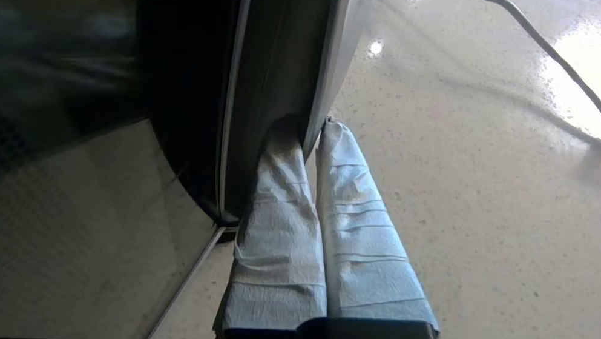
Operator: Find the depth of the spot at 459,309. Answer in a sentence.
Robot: The spot at 459,309 sits about 281 mm away.
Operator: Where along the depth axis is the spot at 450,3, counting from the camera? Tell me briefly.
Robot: Roughly 446 mm from the viewpoint.
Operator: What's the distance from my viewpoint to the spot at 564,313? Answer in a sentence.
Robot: I'd say 304 mm.
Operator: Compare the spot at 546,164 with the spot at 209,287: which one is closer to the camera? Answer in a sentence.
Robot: That would be the spot at 209,287.
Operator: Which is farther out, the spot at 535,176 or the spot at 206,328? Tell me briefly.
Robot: The spot at 535,176, by depth.
